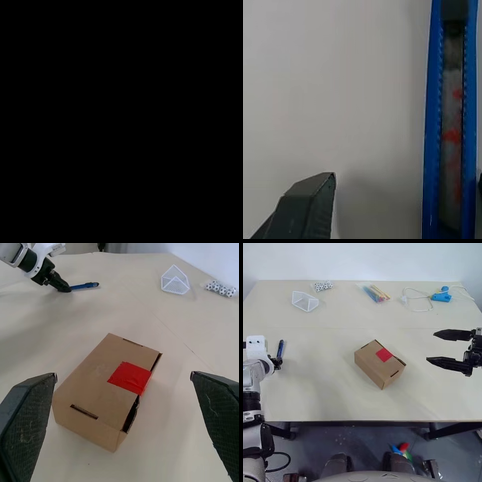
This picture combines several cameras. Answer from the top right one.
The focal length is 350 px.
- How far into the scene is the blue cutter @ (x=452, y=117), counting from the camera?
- The depth is 10.1 centimetres.
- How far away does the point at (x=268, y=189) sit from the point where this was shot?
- I'd estimate 11.1 centimetres.
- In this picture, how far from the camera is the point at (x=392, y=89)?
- It's 11.3 centimetres away.
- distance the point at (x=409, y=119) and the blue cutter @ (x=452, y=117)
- Roughly 1.3 centimetres in a straight line.
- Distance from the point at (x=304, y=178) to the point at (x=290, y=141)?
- Close to 1.4 centimetres.
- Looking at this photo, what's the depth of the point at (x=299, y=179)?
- I'd estimate 11.0 centimetres.
